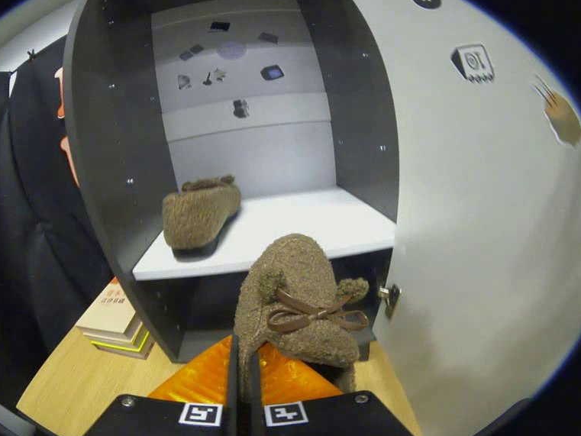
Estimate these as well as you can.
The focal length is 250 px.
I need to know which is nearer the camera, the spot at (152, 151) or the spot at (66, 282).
spot at (152, 151)
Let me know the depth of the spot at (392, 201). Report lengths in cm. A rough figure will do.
32
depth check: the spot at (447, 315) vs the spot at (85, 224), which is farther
spot at (85, 224)
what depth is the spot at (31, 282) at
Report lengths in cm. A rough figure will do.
53
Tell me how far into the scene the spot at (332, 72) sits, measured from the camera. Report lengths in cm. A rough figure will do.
39
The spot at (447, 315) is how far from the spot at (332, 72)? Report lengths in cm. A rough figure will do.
46
